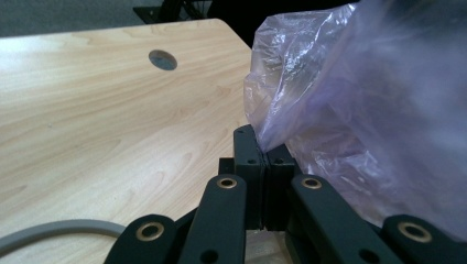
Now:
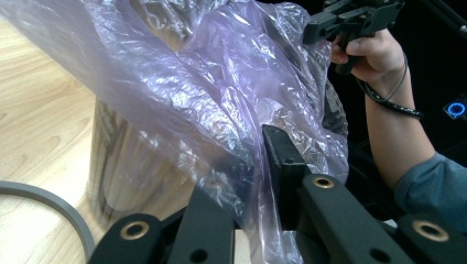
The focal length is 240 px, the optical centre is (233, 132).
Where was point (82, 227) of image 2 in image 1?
out of view
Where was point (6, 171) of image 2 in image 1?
[114, 207]
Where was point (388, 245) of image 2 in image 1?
on the gripper
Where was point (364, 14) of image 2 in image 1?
out of view
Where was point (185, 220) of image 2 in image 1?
on the gripper
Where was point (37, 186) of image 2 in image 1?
hidden
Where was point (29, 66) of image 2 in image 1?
[143, 89]
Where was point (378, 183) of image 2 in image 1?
out of view
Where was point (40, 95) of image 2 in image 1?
[150, 121]
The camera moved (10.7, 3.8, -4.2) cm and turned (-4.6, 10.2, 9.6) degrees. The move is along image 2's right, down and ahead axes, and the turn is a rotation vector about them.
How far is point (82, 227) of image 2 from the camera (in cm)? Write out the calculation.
Match in image 1: out of view, so can't triangulate
Depth by eye ~ 26.5 cm
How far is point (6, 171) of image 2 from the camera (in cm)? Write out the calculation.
Match in image 1: (114, 207)
Lens distortion: small
Without the rotation = (114, 207) rotated by (4.6, -10.2, -9.6) degrees = (74, 217)
Disparity in x = 74 - 6 = 68 px
Pixels from centre = 74 - 233 = -159 px
Depth = (focal length * move right - pixels from centre * move ahead) / disparity = (240 * 10.7 - (-159) * (-4.2)) / 68 = (2568 - 667.8) / 68 = 1900.2 / 68 = 27.9 cm
